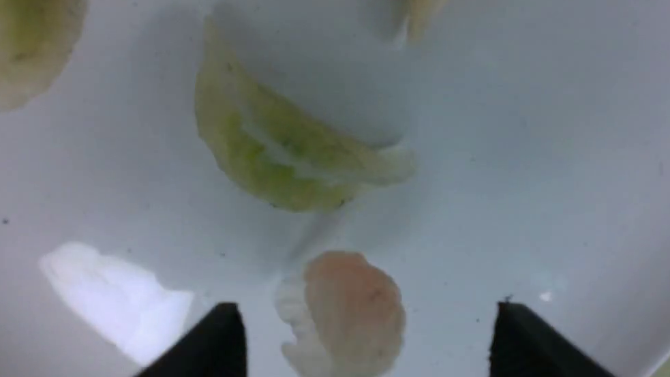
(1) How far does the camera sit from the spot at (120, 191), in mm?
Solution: 152 mm
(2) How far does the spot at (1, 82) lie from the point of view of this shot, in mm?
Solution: 143 mm
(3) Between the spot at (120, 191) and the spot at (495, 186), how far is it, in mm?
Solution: 97 mm
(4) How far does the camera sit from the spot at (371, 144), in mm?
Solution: 156 mm
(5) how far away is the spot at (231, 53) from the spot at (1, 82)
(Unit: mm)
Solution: 51 mm
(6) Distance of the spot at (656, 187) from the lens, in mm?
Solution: 176 mm
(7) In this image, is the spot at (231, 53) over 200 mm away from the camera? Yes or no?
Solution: no
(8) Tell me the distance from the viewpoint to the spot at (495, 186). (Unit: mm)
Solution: 168 mm
